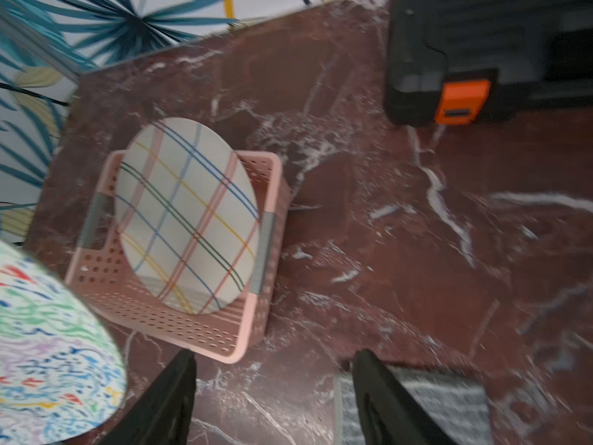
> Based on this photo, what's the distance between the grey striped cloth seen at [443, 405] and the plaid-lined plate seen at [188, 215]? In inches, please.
about 13.2 inches
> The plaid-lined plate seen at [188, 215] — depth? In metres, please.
about 0.334 metres
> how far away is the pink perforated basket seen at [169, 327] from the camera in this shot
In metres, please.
about 0.289 metres
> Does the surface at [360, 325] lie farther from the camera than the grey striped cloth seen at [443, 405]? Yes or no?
yes
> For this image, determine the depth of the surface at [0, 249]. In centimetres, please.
about 10.3 centimetres
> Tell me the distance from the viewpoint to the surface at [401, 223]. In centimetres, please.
about 30.8 centimetres
